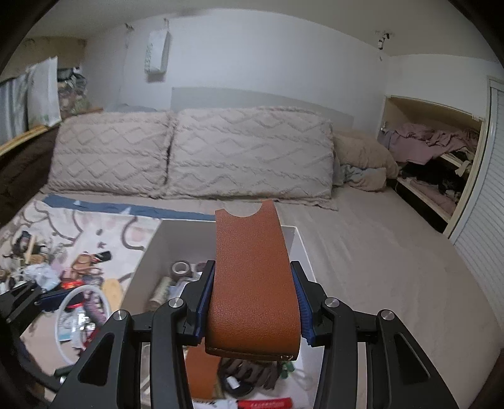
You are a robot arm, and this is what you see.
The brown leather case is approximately 4 centimeters in width.
